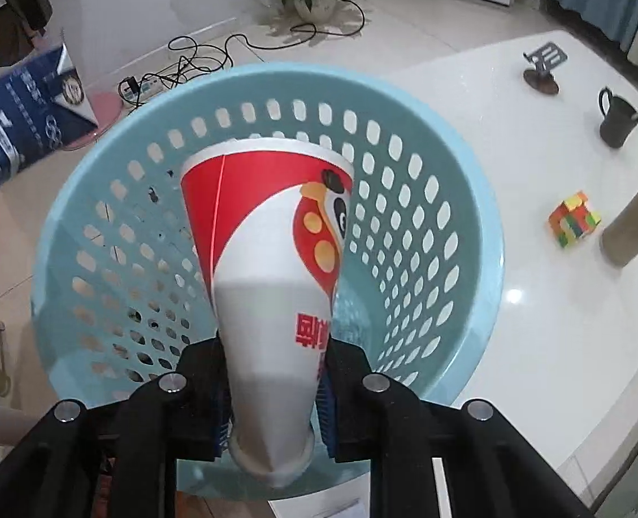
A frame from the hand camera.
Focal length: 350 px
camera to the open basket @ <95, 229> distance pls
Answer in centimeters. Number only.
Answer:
20.9
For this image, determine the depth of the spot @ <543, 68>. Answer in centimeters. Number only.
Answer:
53.6
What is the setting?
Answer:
It is an indoor room with a tiled floor and a glossy white table.
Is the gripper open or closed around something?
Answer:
Closed
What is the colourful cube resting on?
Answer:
Table
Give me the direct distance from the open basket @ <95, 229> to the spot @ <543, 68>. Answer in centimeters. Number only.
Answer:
81.1
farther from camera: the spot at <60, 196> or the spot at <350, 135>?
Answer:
spot at <350, 135>
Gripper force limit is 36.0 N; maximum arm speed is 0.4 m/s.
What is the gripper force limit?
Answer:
36.0 N
